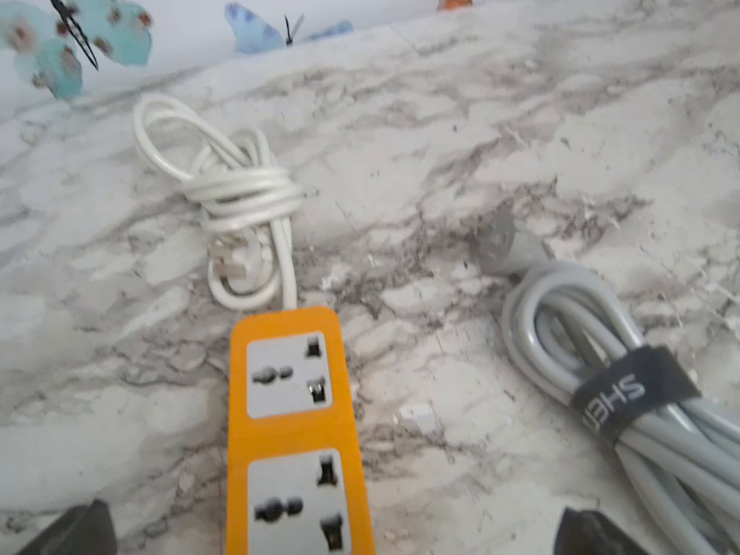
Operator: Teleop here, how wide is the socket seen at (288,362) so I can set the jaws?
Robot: 0.034 meters
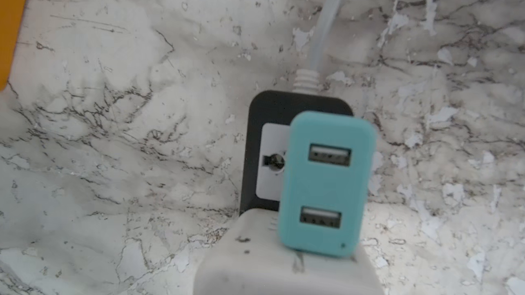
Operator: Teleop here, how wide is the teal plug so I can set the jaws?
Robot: 0.024 meters
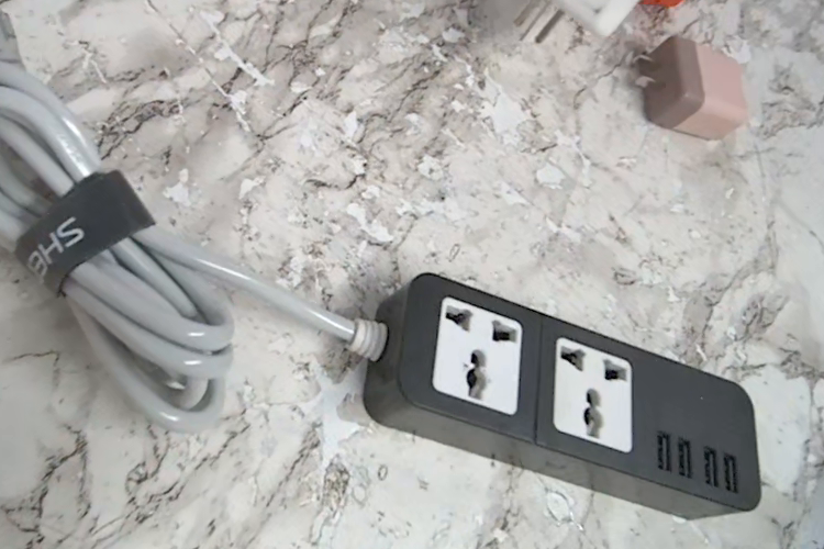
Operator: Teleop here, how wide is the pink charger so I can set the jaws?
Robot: 0.050 meters
